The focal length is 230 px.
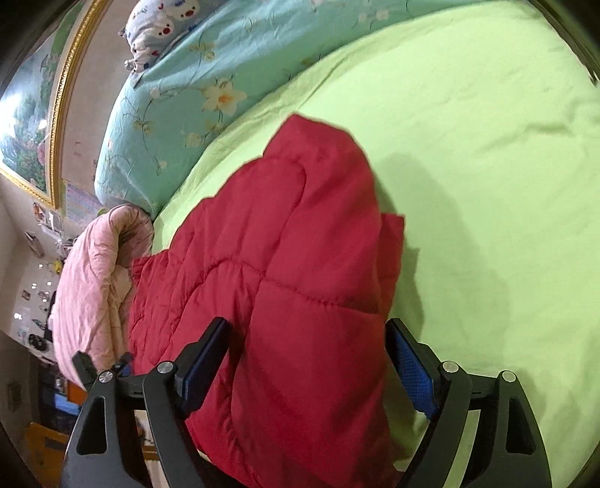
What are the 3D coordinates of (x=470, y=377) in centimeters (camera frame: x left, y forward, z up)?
(-5.9, 5.8, -4.3)

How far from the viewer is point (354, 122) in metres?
0.27

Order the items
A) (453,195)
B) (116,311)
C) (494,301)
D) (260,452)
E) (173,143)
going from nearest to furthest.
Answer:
1. (260,452)
2. (494,301)
3. (453,195)
4. (173,143)
5. (116,311)

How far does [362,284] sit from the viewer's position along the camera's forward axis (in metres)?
0.09

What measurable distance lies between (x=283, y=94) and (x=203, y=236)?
0.40 meters

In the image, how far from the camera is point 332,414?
0.07m

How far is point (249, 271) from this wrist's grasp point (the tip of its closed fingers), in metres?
0.04

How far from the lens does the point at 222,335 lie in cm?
10.3

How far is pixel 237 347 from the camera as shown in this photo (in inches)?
4.45

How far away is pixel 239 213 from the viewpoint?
0.16 m

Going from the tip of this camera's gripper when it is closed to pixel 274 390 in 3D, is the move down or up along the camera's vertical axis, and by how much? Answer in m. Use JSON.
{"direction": "down", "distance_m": 0.022}

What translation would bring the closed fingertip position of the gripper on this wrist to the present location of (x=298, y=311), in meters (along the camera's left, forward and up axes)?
(0.004, -0.035, 0.014)

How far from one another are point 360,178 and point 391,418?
152 millimetres

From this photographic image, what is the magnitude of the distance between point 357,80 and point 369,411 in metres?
0.42

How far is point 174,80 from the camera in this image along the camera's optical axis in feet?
1.12

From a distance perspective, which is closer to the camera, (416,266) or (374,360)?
(374,360)

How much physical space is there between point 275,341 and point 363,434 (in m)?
0.06

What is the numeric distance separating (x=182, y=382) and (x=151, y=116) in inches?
24.71

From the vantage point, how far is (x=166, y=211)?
2.247 ft

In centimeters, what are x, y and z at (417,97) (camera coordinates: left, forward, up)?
(-13.7, 20.5, 19.3)

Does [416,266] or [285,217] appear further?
[416,266]

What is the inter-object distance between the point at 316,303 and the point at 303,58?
49.4 centimetres

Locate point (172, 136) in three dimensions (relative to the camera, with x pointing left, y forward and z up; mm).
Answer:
(347, 477, 317)

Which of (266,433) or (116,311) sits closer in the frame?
(266,433)

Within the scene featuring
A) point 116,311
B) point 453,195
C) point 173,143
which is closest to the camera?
point 453,195

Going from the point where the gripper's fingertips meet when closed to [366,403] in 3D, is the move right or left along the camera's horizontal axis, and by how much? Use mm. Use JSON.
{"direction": "right", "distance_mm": 24}

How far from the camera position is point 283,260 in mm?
109
